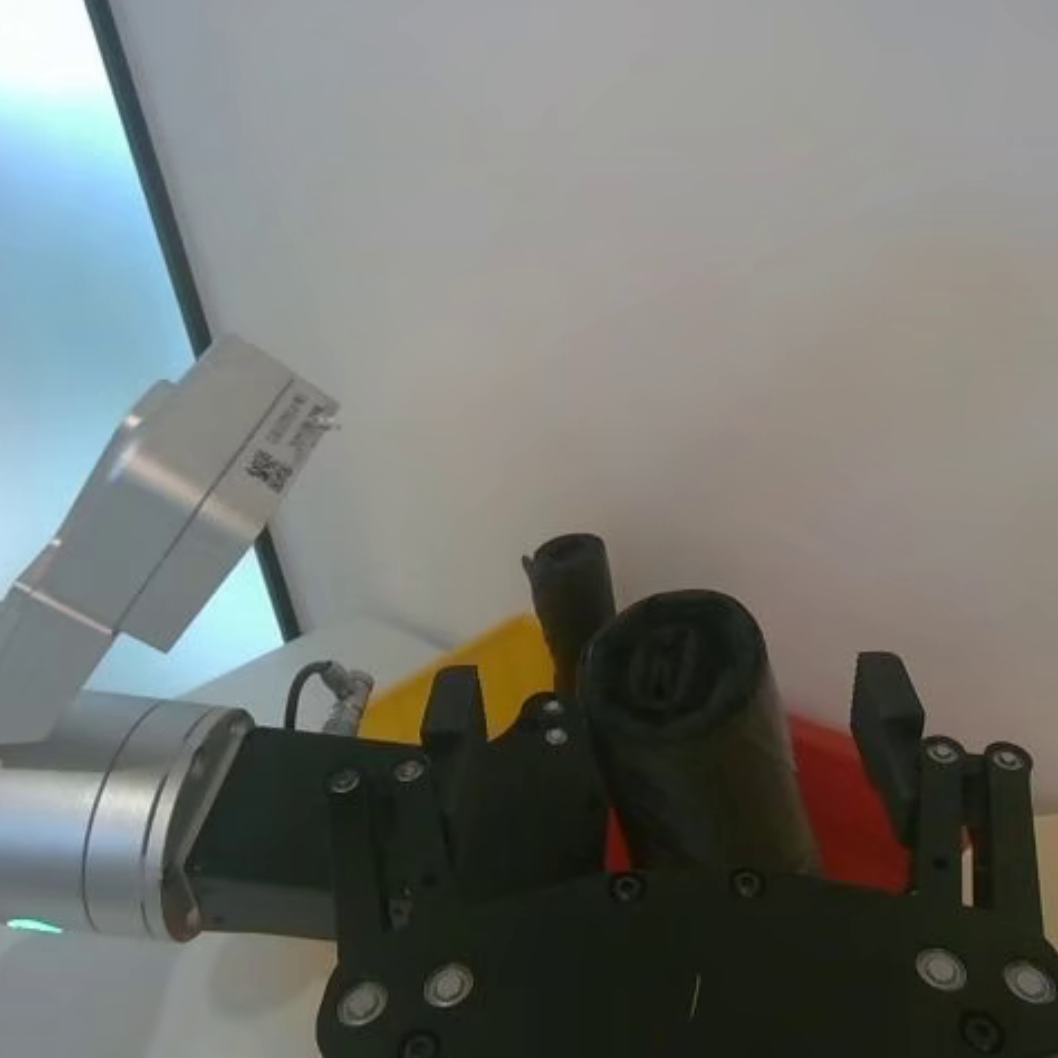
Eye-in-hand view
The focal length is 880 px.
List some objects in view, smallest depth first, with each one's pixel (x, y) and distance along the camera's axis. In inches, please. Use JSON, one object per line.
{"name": "black plastic bag roll", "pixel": [572, 594], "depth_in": 19.4}
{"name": "yellow plastic bin", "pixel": [512, 659], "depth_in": 24.7}

